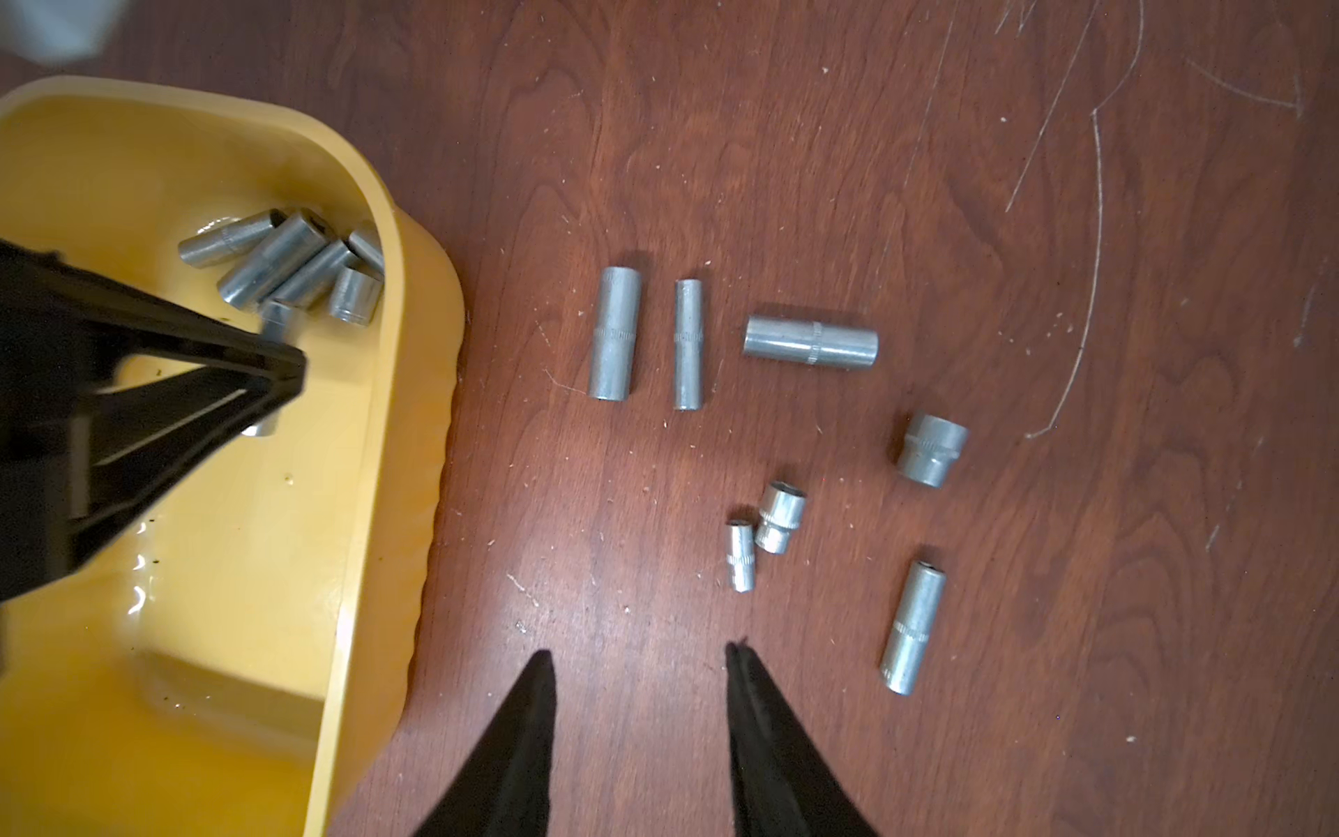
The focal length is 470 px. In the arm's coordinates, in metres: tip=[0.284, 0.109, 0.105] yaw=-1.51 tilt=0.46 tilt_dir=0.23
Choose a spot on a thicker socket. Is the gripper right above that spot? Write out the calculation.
Thicker socket: at (621, 280)
Going straight down, the gripper lands at: (674, 544)
Error right in the image ~ -0.020 m
Error up in the image ~ 0.097 m
Image right, in the arm's axes = (cos(yaw), sin(yaw)) = (cos(-1.51), sin(-1.51)) = (0.061, -0.998)
Image up, in the arm's axes = (-sin(yaw), cos(yaw)) = (0.998, 0.061)
Move = error right * image right + error up * image up = -0.020 * (0.061, -0.998) + 0.097 * (0.998, 0.061) = (0.096, 0.026) m
Goal = tip + move = (0.284, 0.109) + (0.096, 0.026) = (0.380, 0.135) m
Length of the move = sqrt(0.096**2 + 0.026**2) = 0.099 m
Lined up (within 0.02 m)? 0.099 >= 0.02, so no
